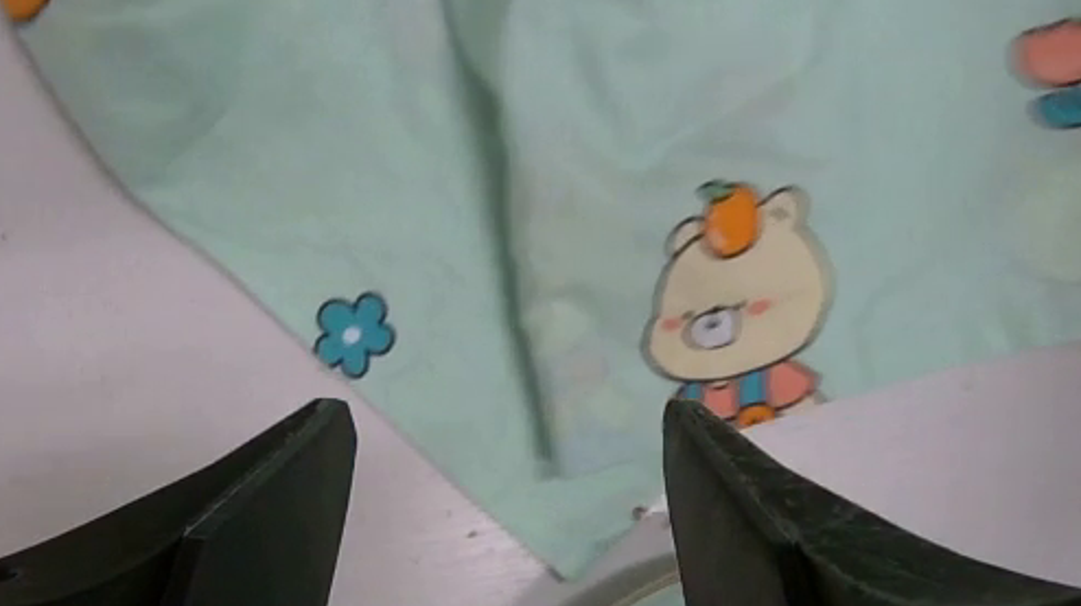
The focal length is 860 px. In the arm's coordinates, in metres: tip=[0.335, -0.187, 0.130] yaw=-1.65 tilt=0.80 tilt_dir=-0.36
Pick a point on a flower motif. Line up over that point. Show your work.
Flower motif: pixel (357, 333)
Where the gripper would land: (412, 326)
Gap right in the picture ≈ -0.017 m
Gap up in the picture ≈ -0.001 m
Picture right, in the arm's axes = (cos(yaw), sin(yaw)) = (cos(-1.65), sin(-1.65)) = (-0.079, -0.997)
Picture up, in the arm's axes = (-sin(yaw), cos(yaw)) = (0.997, -0.079)
Move = gap right × picture right + gap up × picture up = -0.017 × (-0.079, -0.997) + (-0.001) × (0.997, -0.079) = (0.000, 0.017) m
Goal = tip + move = (0.335, -0.187) + (0.000, 0.017) = (0.335, -0.170) m
Length of the move = √(0.000² + 0.017²) = 0.017 m
Lined up before moving (within 0.02 m)? 0.017 < 0.02, so yes
